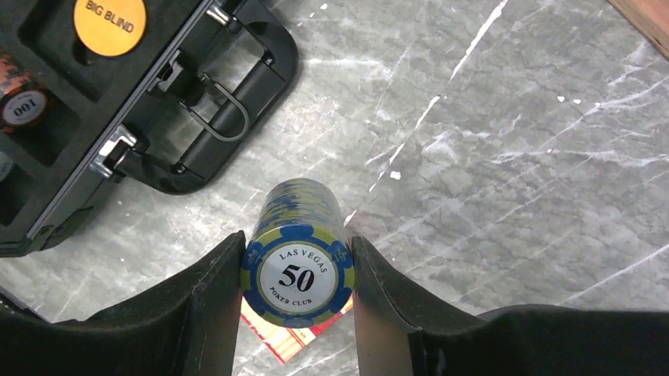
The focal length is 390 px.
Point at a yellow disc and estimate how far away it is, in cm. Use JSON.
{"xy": [110, 8], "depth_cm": 24.4}
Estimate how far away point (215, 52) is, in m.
0.278
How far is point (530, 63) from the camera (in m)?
0.261
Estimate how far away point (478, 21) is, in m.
0.261
